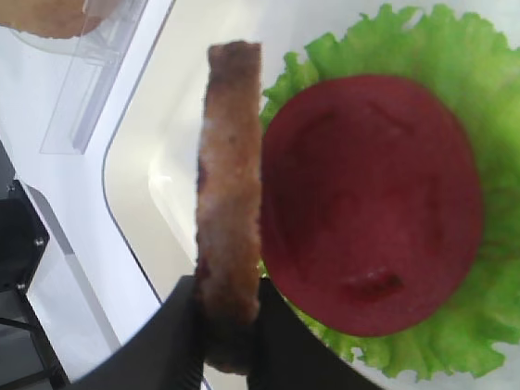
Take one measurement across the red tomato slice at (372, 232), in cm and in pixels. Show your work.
Real size ≈ 8.2 cm
Edge pixels: (372, 75), (372, 335)
Apparent size = 335 − 75 = 260 px
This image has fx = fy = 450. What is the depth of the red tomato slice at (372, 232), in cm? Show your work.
Distance = focal length × real size / apparent size = 450 × 8.2 / 260 = 14.2 cm
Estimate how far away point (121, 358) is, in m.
0.077
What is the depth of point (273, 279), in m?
0.170
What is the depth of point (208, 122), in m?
0.097
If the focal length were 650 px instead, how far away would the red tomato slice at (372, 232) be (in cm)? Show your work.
Distance = focal length × real size / apparent size = 650 × 8.2 / 260 = 20.5 cm
